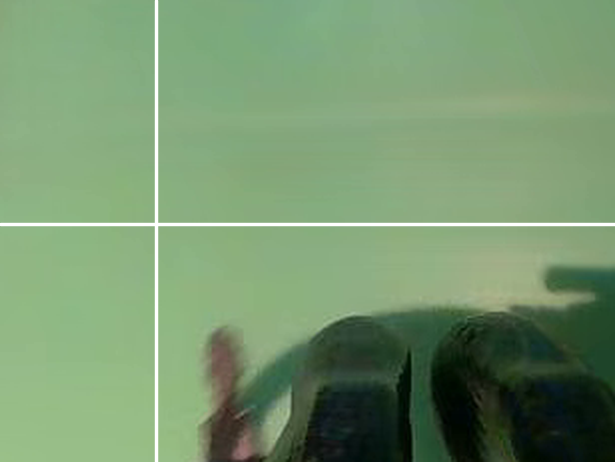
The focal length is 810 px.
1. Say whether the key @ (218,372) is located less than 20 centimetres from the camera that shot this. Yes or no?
yes
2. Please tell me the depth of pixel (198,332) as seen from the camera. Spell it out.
thirteen centimetres
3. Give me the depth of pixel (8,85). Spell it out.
sixteen centimetres
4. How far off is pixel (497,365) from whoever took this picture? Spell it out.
nine centimetres
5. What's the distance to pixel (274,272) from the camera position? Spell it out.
thirteen centimetres
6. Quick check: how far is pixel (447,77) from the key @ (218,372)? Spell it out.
six centimetres
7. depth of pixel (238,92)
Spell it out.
fourteen centimetres
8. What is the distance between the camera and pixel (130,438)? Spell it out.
thirteen centimetres
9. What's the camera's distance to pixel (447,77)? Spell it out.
thirteen centimetres
